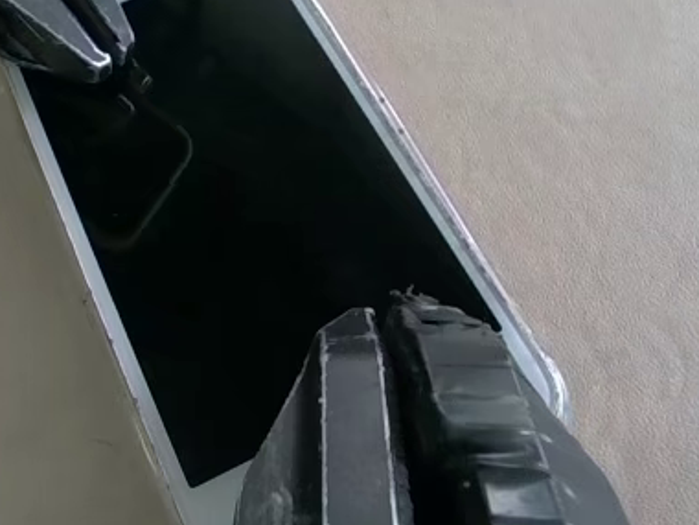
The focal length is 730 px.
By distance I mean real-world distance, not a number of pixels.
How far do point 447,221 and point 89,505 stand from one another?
0.240 feet

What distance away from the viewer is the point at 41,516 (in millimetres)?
111

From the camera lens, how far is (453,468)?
62mm

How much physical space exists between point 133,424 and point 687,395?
0.291 feet

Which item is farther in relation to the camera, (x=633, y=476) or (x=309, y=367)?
(x=633, y=476)

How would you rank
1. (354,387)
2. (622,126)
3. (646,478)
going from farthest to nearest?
(622,126) → (646,478) → (354,387)

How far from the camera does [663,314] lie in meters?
0.12

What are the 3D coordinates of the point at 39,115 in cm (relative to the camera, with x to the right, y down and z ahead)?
(-5.6, -2.7, 12.9)

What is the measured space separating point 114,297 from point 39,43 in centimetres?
4.3

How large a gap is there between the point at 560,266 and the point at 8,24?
0.327 feet

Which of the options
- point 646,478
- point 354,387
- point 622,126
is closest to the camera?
point 354,387

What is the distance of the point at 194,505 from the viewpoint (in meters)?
0.10

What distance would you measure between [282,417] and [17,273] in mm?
81

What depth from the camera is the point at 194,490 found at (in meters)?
0.10

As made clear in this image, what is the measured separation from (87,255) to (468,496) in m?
0.08

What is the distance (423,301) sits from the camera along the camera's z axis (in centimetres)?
9.2

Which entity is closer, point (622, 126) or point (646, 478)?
point (646, 478)

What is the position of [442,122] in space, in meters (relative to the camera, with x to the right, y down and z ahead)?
(0.018, -0.027, 0.139)

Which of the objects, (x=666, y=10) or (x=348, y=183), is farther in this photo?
(x=666, y=10)

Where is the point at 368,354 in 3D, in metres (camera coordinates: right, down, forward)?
(0.002, 0.009, 0.074)

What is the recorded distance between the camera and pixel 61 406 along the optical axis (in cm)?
11.8

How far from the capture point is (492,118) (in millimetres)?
140

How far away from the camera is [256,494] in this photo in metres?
0.06
